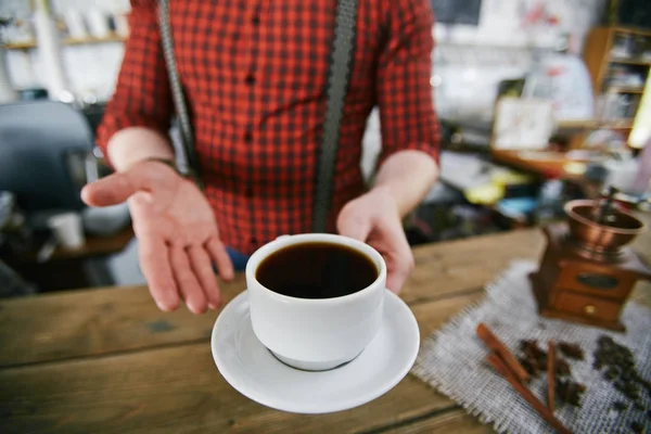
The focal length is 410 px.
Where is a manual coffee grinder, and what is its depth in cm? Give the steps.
Location: (589, 264)
Endpoints: (572, 320), (612, 190)
Span in pixels = √((612 − 572)² + (320 − 190)²) = 136 px
Real span ≈ 15.6 cm
Distance from the camera = focal length × real span / span in pixels = 410 × 15.6 / 136 = 47.0 cm
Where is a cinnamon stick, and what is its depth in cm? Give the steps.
Location: (550, 374)
Endpoints: (550, 341), (551, 411)
Span in pixels = √((551 − 550)² + (411 − 341)²) = 70 px
Real span ≈ 6.7 cm
Distance from the camera = focal length × real span / span in pixels = 410 × 6.7 / 70 = 39.2 cm
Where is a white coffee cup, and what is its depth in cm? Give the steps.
Location: (316, 316)
Endpoints: (250, 310), (382, 314)
Span in pixels = √((382 − 250)² + (314 − 310)²) = 132 px
Real span ≈ 9.7 cm
Distance from the camera = focal length × real span / span in pixels = 410 × 9.7 / 132 = 30.1 cm
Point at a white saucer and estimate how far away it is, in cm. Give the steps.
Location: (315, 384)
Endpoints: (215, 362), (412, 362)
Span in pixels = 412 − 215 = 197 px
Real span ≈ 15.2 cm
Distance from the camera = focal length × real span / span in pixels = 410 × 15.2 / 197 = 31.6 cm
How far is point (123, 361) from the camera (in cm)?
40.8
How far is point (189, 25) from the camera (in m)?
0.564
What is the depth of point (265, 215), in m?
0.656
